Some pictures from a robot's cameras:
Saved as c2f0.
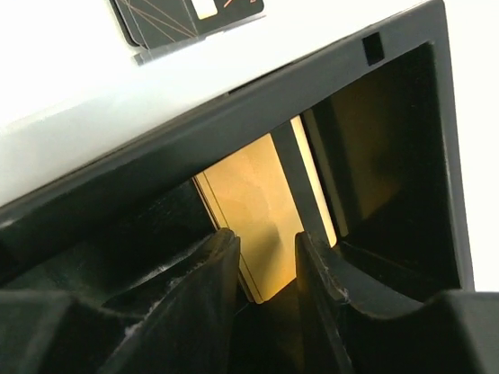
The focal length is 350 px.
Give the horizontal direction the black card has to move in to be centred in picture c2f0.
right
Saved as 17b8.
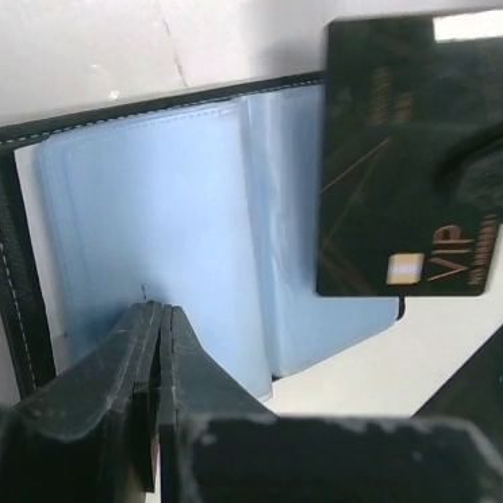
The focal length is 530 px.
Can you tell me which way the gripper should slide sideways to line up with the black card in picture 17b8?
right
